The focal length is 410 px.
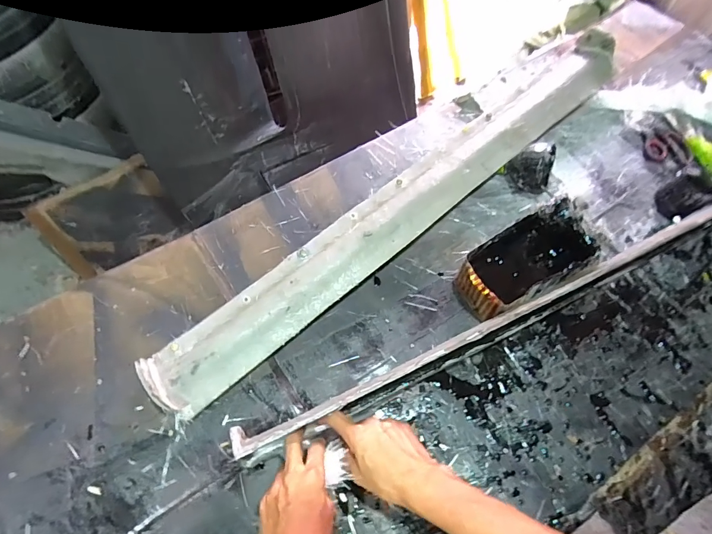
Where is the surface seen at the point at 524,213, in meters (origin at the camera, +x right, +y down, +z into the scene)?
(0.250, -0.079, 0.601)

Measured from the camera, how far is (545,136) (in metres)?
0.784

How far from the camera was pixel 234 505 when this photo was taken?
0.498m

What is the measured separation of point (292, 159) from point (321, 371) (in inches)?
31.92

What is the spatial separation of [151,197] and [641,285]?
1.368 metres

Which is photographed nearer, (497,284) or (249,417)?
(249,417)

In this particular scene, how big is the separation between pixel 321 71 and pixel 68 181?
791mm

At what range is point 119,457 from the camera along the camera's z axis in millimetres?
524

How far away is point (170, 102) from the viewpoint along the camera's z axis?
976 mm

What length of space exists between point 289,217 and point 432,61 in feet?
4.875

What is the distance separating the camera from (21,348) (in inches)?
22.50

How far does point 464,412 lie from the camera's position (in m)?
0.568

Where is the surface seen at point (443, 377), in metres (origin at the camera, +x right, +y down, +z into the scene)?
(0.125, 0.159, 0.584)

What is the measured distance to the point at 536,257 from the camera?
655mm

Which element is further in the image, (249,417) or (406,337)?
(406,337)

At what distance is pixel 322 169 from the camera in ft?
2.447

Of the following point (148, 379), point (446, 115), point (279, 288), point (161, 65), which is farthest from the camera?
point (161, 65)

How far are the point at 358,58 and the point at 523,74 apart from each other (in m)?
0.524

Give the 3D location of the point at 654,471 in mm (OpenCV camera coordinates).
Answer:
(399, 274, 543)

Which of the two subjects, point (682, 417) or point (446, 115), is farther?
point (446, 115)

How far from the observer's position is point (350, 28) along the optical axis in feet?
3.681

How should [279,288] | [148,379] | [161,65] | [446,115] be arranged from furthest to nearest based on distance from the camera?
[161,65], [446,115], [279,288], [148,379]

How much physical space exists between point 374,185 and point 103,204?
0.965m
